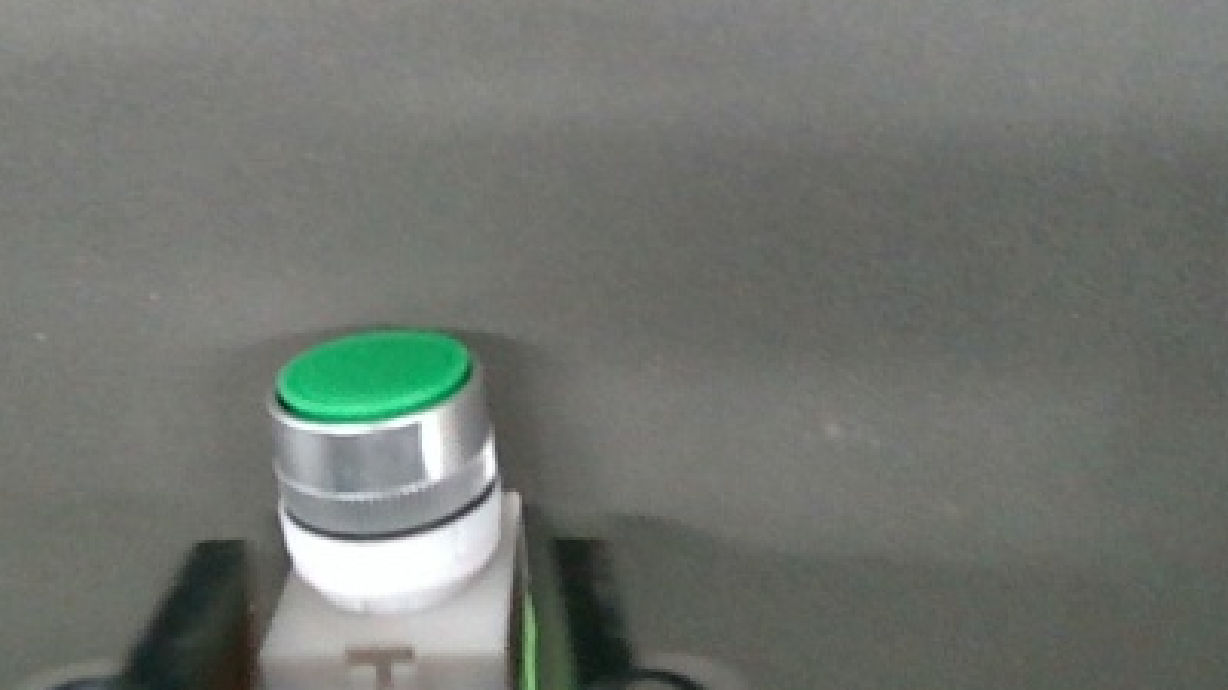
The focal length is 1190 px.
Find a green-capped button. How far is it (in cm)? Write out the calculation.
Pixel: (377, 374)
Edges: (280, 392), (472, 360)
Size in pixels = sqrt((472 - 280)^2 + (392 - 360)^2) = 195 px
Physical size ≈ 2.4 cm
Depth = focal length * physical size / size in pixels = 1190 * 2.4 / 195 = 14.6 cm
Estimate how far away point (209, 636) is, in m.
0.141
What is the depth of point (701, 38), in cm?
15.0
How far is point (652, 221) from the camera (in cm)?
15.7
